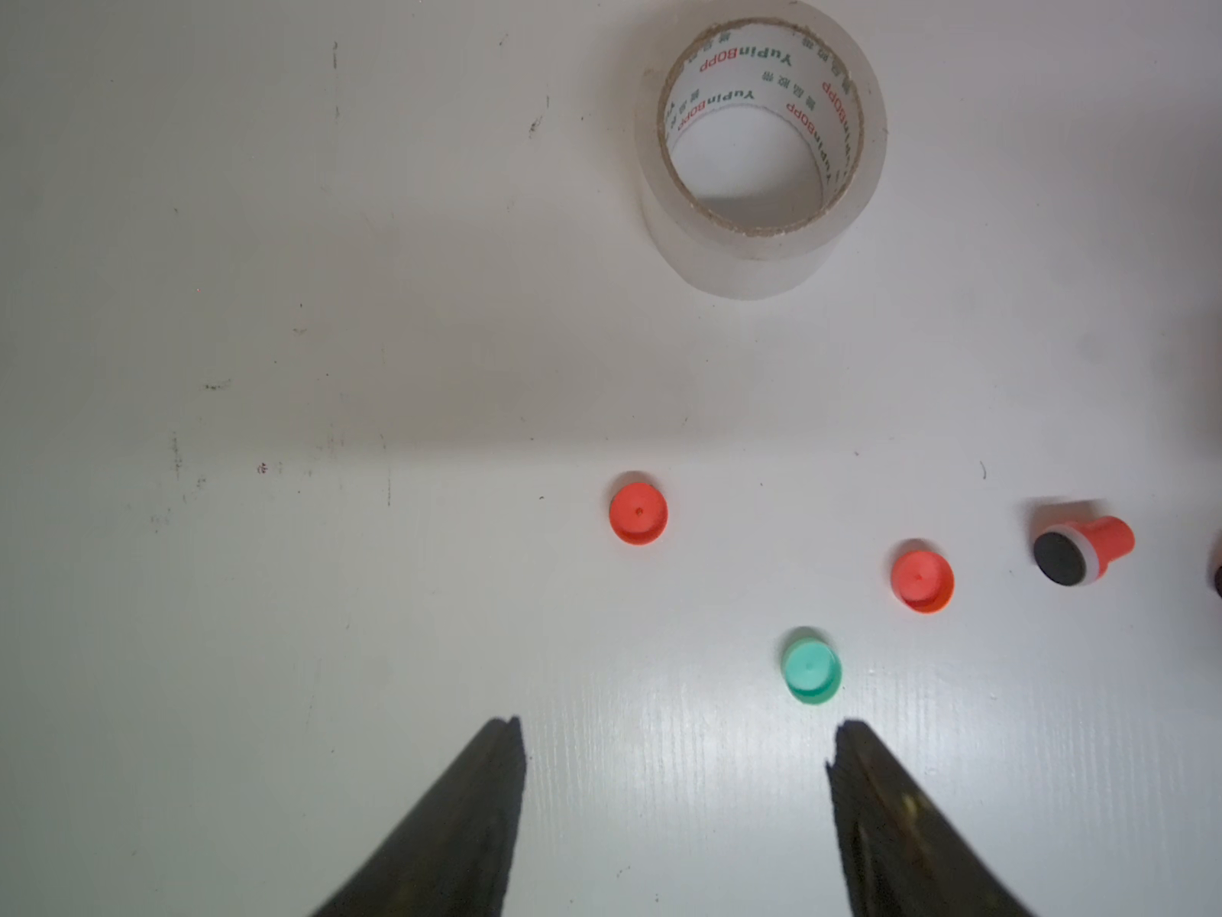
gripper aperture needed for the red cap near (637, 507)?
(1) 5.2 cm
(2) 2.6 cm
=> (2) 2.6 cm
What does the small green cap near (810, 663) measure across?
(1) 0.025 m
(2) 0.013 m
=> (1) 0.025 m
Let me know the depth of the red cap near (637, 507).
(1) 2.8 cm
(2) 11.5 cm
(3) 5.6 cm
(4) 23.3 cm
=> (4) 23.3 cm
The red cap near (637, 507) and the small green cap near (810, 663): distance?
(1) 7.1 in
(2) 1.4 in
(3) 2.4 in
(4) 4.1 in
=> (4) 4.1 in
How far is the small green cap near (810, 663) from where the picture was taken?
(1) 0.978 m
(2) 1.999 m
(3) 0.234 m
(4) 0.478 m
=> (3) 0.234 m
